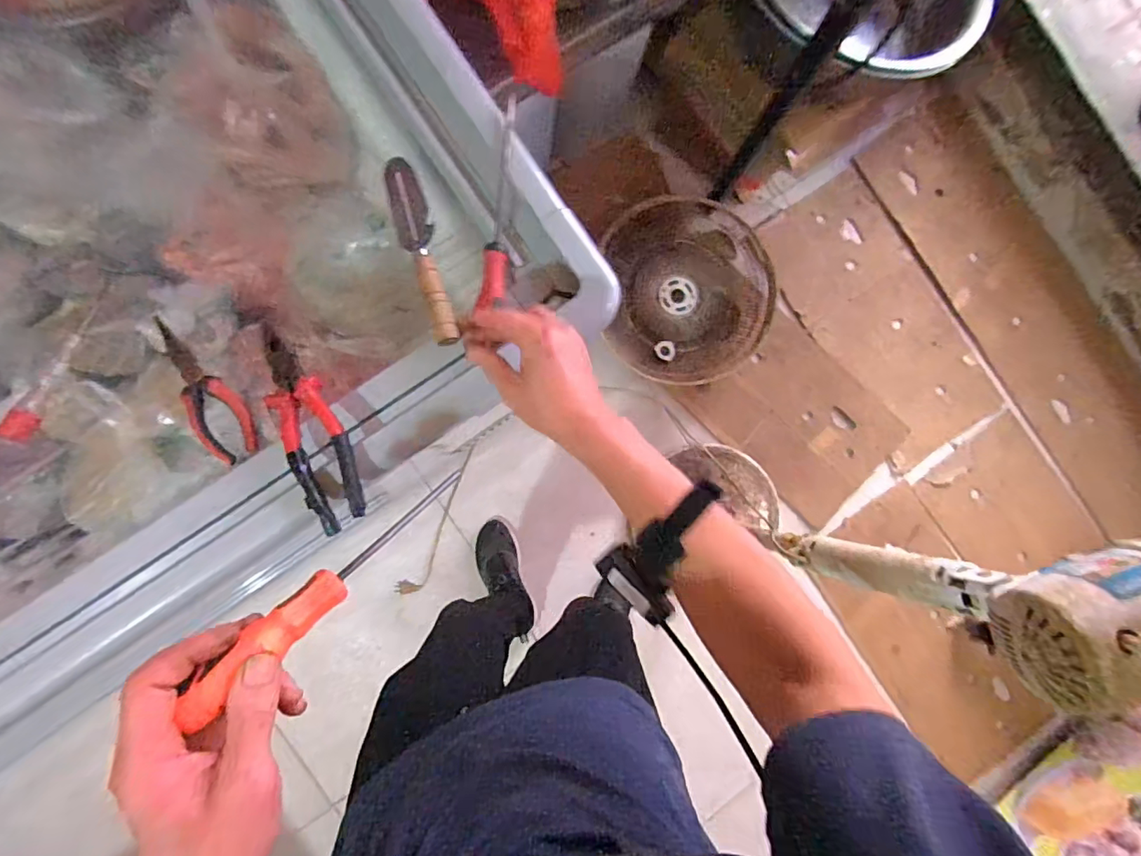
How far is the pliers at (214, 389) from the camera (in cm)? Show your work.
Edges: (154, 317), (237, 463)
Real size across the view ≈ 16.4 cm
Size in pixels = √((237 − 154)² + (463 − 317)²) = 168 px
Focal length ≈ 540 px
Distance = focal length × real size ÷ size in pixels = 540 × 16.4 ÷ 168 = 52.7 cm
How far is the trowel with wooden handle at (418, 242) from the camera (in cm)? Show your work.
Edges: (395, 157), (443, 345)
Real size across the view ≈ 19.5 cm
Size in pixels = √((443 − 395)² + (345 − 157)²) = 194 px
Distance = focal length × real size ÷ size in pixels = 540 × 19.5 ÷ 194 = 54.3 cm
